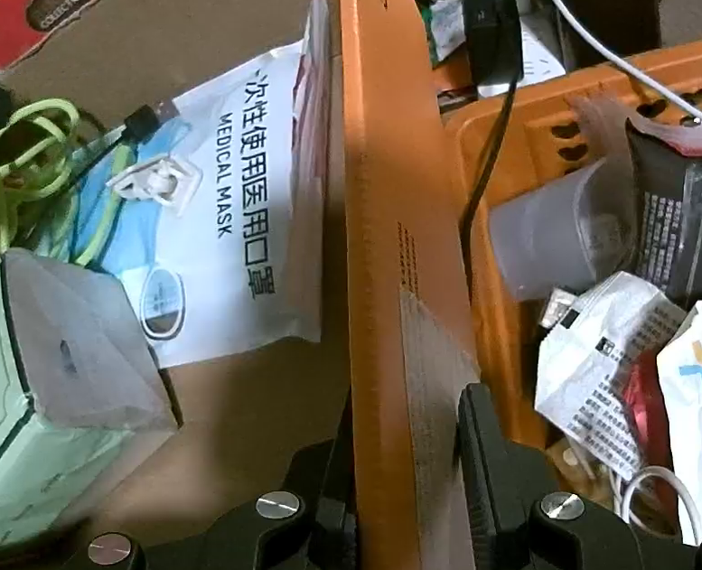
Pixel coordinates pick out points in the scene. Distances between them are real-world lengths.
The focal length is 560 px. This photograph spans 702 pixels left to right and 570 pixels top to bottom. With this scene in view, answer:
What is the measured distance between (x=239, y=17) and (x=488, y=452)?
22.3cm

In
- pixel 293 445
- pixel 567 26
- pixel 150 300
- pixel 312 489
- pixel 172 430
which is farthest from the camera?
pixel 567 26

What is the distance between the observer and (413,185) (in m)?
0.143

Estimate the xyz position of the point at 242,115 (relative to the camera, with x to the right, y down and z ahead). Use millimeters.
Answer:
(-48, -73, 232)

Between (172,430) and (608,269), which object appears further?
(608,269)

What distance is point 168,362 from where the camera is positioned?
0.231 meters

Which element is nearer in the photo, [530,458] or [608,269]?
[530,458]

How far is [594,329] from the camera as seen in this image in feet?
0.746

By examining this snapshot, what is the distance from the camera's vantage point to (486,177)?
269 millimetres

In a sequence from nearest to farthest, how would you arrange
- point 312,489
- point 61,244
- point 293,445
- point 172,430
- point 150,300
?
1. point 312,489
2. point 293,445
3. point 172,430
4. point 150,300
5. point 61,244

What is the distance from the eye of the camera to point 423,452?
0.105 meters

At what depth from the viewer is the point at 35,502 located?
0.180 metres

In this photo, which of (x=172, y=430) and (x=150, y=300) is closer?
(x=172, y=430)

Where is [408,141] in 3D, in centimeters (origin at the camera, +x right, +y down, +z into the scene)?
(1.6, -3.9, 14.9)

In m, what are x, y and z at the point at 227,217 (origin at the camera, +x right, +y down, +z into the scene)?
(-0.050, -0.027, 0.220)

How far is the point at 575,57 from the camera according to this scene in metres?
0.361

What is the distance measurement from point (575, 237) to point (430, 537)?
0.198m

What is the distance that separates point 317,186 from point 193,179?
0.062m

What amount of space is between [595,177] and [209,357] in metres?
0.203

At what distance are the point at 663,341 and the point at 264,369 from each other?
16.6 cm

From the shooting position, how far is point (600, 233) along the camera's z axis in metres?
0.260

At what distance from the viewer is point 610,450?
0.670 feet

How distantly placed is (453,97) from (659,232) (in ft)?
0.846
